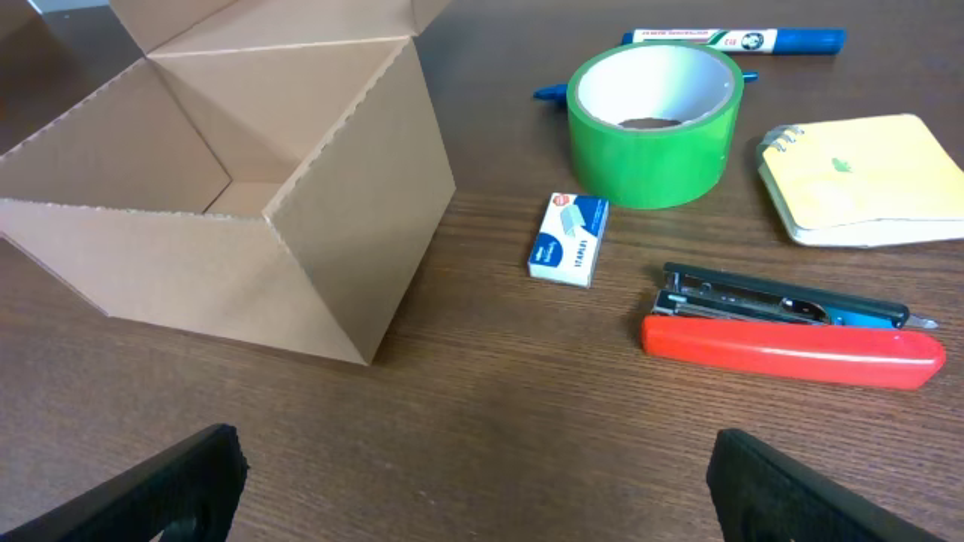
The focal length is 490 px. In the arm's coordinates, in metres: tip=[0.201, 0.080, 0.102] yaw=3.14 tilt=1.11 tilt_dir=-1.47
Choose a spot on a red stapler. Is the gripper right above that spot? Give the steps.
Red stapler: pixel (791, 339)
Where the gripper would land: below the picture
Offset right in the picture ≈ 0.106 m
Offset up in the picture ≈ 0.066 m
Picture right, in the arm's axes = (cos(yaw), sin(yaw)) = (cos(3.14), sin(3.14)) = (-1.000, 0.002)
Picture up, in the arm's axes = (-sin(yaw), cos(yaw)) = (-0.002, -1.000)
Move = offset right × picture right + offset up × picture up = 0.106 × (-1.000, 0.002) + 0.066 × (-0.002, -1.000) = (-0.106, -0.066) m
Target = tip + move = (0.201, 0.080) + (-0.106, -0.066) = (0.095, 0.014) m
Distance to move = √((-0.106)² + (-0.066)²) = 0.125 m
Lined up (within 0.02 m)? 0.125 ≥ 0.02, so no
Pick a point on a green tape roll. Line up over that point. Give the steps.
Green tape roll: pixel (648, 166)
Where the gripper would land: below the picture
Offset right in the picture ≈ 0.071 m
Offset up in the picture ≈ 0.166 m
Picture right, in the arm's axes = (cos(yaw), sin(yaw)) = (cos(3.14), sin(3.14)) = (-1.000, 0.002)
Picture up, in the arm's axes = (-sin(yaw), cos(yaw)) = (-0.002, -1.000)
Move = offset right × picture right + offset up × picture up = 0.071 × (-1.000, 0.002) + 0.166 × (-0.002, -1.000) = (-0.071, -0.166) m
Target = tip + move = (0.201, 0.080) + (-0.071, -0.166) = (0.130, -0.086) m
Distance to move = √((-0.071)² + (-0.166)²) = 0.181 m
Lined up before the move (within 0.02 m)? 0.181 ≥ 0.02, so no
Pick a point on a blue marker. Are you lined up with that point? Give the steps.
Blue marker: pixel (734, 38)
Where the gripper would land: below the picture
Offset right in the picture ≈ 0.158 m
Offset up in the picture ≈ 0.301 m
Picture right, in the arm's axes = (cos(yaw), sin(yaw)) = (cos(3.14), sin(3.14)) = (-1.000, 0.002)
Picture up, in the arm's axes = (-sin(yaw), cos(yaw)) = (-0.002, -1.000)
Move = offset right × picture right + offset up × picture up = 0.158 × (-1.000, 0.002) + 0.301 × (-0.002, -1.000) = (-0.159, -0.301) m
Target = tip + move = (0.201, 0.080) + (-0.159, -0.301) = (0.042, -0.221) m
Distance to move = √((-0.159)² + (-0.301)²) = 0.340 m
Lined up (within 0.02 m)? 0.340 ≥ 0.02, so no
